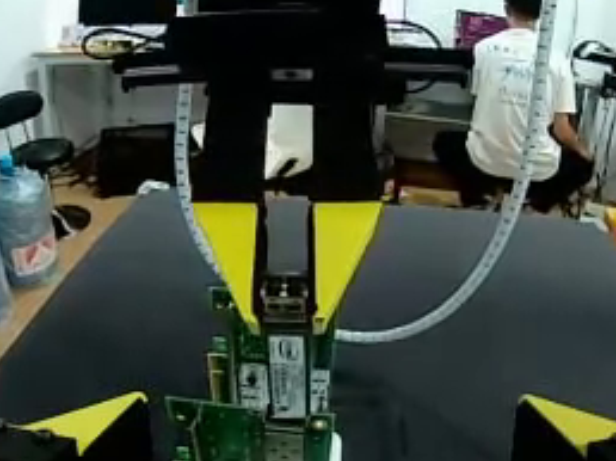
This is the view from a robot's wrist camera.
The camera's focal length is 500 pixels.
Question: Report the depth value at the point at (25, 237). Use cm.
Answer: 162.3 cm

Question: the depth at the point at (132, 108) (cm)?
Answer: 297.7 cm

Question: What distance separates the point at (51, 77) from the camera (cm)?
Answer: 253.7 cm

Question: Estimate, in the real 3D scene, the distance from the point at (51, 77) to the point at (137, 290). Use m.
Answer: 2.603 m

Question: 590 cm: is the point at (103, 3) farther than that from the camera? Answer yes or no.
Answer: no

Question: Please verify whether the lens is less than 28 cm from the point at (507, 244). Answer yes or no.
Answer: no

